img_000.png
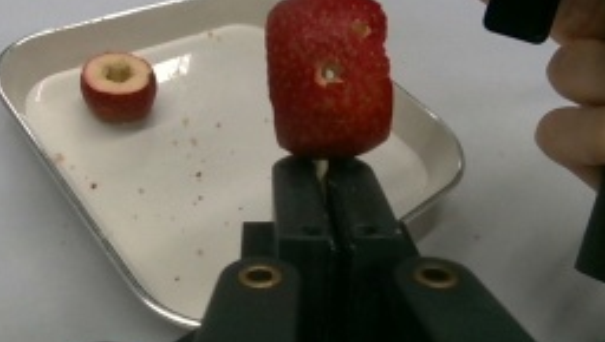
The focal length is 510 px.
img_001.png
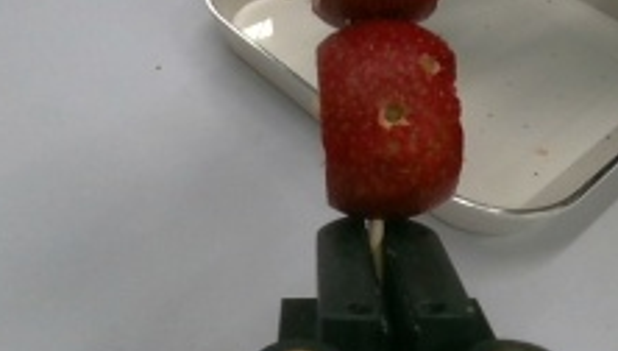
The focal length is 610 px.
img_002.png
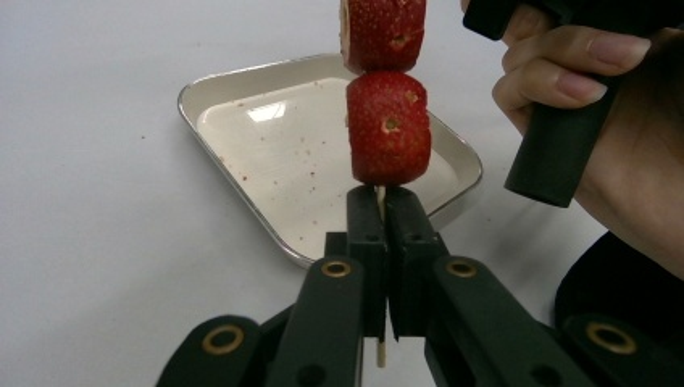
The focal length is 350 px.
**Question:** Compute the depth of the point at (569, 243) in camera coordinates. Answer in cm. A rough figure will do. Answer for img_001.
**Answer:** The point at (569, 243) sits about 18 cm away.

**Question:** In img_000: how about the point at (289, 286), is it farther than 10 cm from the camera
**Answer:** No

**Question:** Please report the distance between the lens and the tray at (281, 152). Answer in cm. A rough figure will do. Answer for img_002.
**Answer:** It's 21 cm away.

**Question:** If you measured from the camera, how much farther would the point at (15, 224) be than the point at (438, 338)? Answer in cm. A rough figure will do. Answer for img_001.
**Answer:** The point at (15, 224) is farther by 9 cm.

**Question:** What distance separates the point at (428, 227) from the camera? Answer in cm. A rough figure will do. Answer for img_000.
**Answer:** Somewhere near 21 cm.

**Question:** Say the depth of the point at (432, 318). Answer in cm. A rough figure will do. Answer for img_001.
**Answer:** Approximately 7 cm.

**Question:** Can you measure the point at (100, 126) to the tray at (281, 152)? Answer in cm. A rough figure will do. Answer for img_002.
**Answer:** Just about 10 cm.

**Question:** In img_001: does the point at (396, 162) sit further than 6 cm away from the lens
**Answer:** Yes

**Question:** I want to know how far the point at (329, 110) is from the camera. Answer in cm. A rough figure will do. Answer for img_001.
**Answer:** Its depth is about 9 cm.

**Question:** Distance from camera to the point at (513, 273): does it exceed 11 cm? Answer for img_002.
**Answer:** Yes

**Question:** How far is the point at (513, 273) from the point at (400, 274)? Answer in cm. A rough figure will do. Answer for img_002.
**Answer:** Just about 15 cm.

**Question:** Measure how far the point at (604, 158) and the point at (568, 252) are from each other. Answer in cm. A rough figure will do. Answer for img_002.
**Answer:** Best guess: 10 cm.

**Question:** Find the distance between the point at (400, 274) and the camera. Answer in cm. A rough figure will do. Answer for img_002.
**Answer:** Somewhere near 8 cm.

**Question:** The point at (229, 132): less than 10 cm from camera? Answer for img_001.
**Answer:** No

